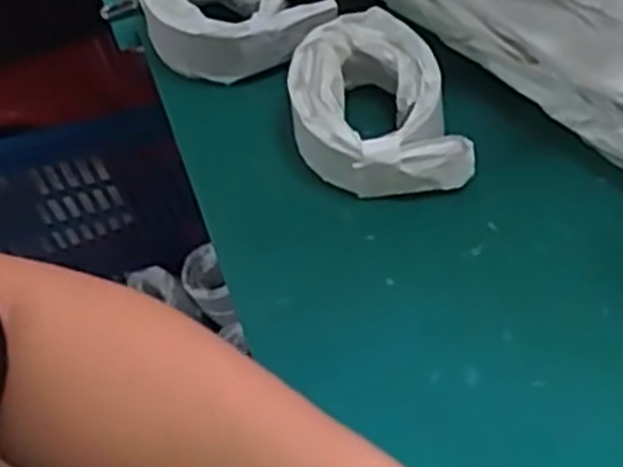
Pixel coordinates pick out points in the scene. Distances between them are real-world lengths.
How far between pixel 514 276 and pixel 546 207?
0.169ft

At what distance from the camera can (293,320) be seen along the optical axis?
1.556 feet

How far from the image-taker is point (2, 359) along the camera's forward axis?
332mm

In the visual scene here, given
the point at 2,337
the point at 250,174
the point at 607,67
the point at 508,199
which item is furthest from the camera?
the point at 250,174

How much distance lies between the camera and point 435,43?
22.23 inches

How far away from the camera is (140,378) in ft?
1.076

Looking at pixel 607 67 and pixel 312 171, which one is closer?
pixel 607 67

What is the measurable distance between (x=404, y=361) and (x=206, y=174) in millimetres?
199

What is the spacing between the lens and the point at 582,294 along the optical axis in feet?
1.478

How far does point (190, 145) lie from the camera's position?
590mm

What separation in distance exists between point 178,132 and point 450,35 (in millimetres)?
200

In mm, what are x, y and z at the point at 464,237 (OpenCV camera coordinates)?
(88, 2, 479)

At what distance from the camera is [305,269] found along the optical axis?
0.491 metres

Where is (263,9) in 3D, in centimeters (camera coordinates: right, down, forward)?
(-2.9, -14.4, 55.3)

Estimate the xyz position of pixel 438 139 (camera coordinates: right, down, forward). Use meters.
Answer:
(0.072, -0.053, 0.473)

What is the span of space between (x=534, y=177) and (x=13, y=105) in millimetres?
757

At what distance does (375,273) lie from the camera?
1.567 feet

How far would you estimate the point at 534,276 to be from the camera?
1.514 ft

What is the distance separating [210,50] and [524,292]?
250mm

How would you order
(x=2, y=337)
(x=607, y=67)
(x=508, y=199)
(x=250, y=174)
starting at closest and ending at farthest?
(x=2, y=337) → (x=607, y=67) → (x=508, y=199) → (x=250, y=174)

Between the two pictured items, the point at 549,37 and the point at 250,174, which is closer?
the point at 549,37

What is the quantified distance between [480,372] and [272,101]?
22.7 cm

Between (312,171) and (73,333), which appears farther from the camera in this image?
(312,171)
